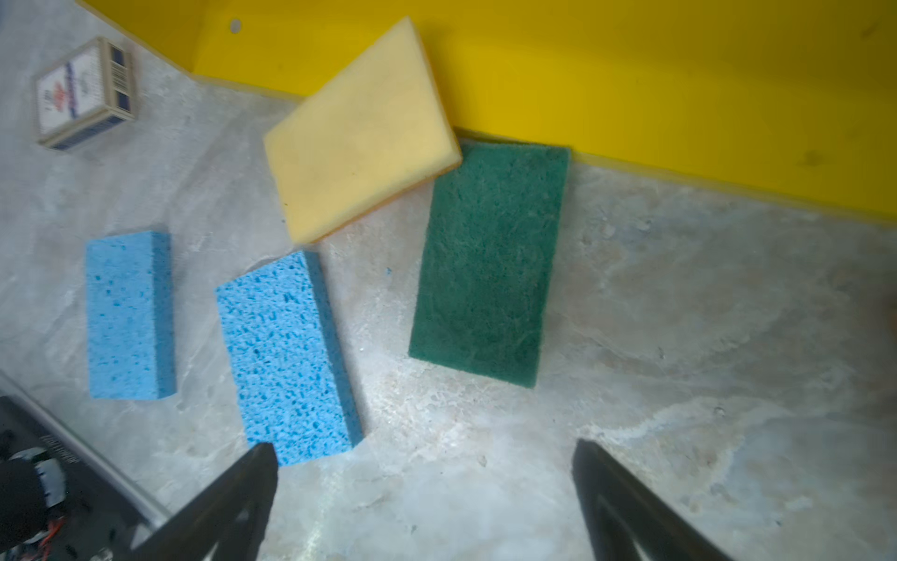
- quick one: x, y, z of the pale yellow sponge from the camera in millimetres? axes x right, y down, z forward.
= [-35, -77, 173]
